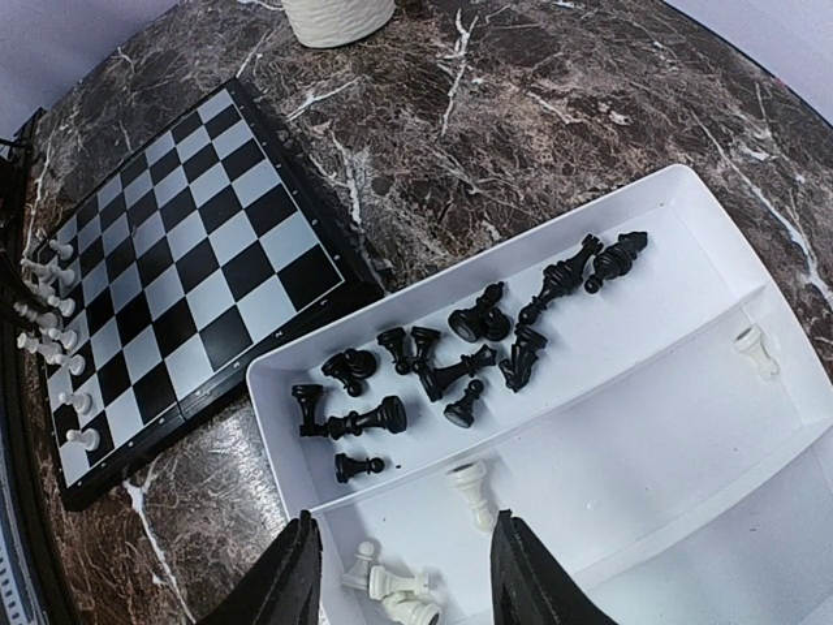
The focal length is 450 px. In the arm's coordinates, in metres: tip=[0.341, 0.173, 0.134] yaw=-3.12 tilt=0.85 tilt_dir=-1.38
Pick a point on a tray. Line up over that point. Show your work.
Tray: pixel (643, 429)
Spot straight below the gripper: (455, 511)
Gap right in the picture ≈ 0.097 m
Gap up in the picture ≈ 0.033 m
Picture right, in the arm's axes = (cos(yaw), sin(yaw)) = (cos(-3.12), sin(-3.12)) = (-1.000, -0.022)
Picture up, in the arm's axes = (-sin(yaw), cos(yaw)) = (0.022, -1.000)
Move = gap right · picture right + gap up · picture up = 0.097 · (-1.000, -0.022) + 0.033 · (0.022, -1.000) = (-0.096, -0.035) m
Target = tip + move = (0.341, 0.173) + (-0.096, -0.035) = (0.245, 0.138) m
Length of the move = √((-0.096)² + (-0.035)²) = 0.102 m
Lined up before the move (within 0.02 m)? 0.102 ≥ 0.02, so no
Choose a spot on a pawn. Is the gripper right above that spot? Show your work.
Pawn: pixel (348, 468)
Spot straight below the gripper: (455, 511)
Gap right in the picture ≈ -0.053 m
Gap up in the picture ≈ 0.022 m
Picture right, in the arm's axes = (cos(yaw), sin(yaw)) = (cos(-3.12), sin(-3.12)) = (-1.000, -0.022)
Picture up, in the arm's axes = (-sin(yaw), cos(yaw)) = (0.022, -1.000)
Move = gap right · picture right + gap up · picture up = -0.053 · (-1.000, -0.022) + 0.022 · (0.022, -1.000) = (0.053, -0.021) m
Target = tip + move = (0.341, 0.173) + (0.053, -0.021) = (0.394, 0.152) m
Length of the move = √(0.053² + (-0.021)²) = 0.057 m
Lined up (within 0.02 m)? 0.057 ≥ 0.02, so no
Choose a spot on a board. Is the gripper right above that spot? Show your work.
Board: pixel (212, 257)
Spot straight below the gripper: (455, 511)
Gap right in the picture ≈ -0.153 m
Gap up in the picture ≈ 0.153 m
Picture right, in the arm's axes = (cos(yaw), sin(yaw)) = (cos(-3.12), sin(-3.12)) = (-1.000, -0.022)
Picture up, in the arm's axes = (-sin(yaw), cos(yaw)) = (0.022, -1.000)
Move = gap right · picture right + gap up · picture up = -0.153 · (-1.000, -0.022) + 0.153 · (0.022, -1.000) = (0.156, -0.150) m
Target = tip + move = (0.341, 0.173) + (0.156, -0.150) = (0.497, 0.023) m
Length of the move = √(0.156² + (-0.150)²) = 0.216 m
Lined up (within 0.02 m)? 0.216 ≥ 0.02, so no
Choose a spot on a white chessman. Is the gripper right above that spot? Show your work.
White chessman: pixel (91, 439)
Spot straight below the gripper: (455, 511)
Gap right in the picture ≈ -0.242 m
Gap up in the picture ≈ 0.028 m
Picture right, in the arm's axes = (cos(yaw), sin(yaw)) = (cos(-3.12), sin(-3.12)) = (-1.000, -0.022)
Picture up, in the arm's axes = (-sin(yaw), cos(yaw)) = (0.022, -1.000)
Move = gap right · picture right + gap up · picture up = -0.242 · (-1.000, -0.022) + 0.028 · (0.022, -1.000) = (0.243, -0.023) m
Target = tip + move = (0.341, 0.173) + (0.243, -0.023) = (0.584, 0.150) m
Length of the move = √(0.243² + (-0.023)²) = 0.244 m
Lined up (within 0.02 m)? 0.244 ≥ 0.02, so no
